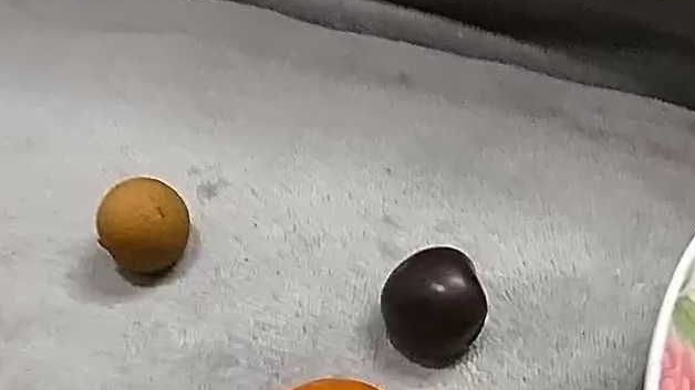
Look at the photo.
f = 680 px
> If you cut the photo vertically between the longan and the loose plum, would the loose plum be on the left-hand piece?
no
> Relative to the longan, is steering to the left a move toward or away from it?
toward
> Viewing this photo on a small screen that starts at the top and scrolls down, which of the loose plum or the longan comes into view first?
the longan
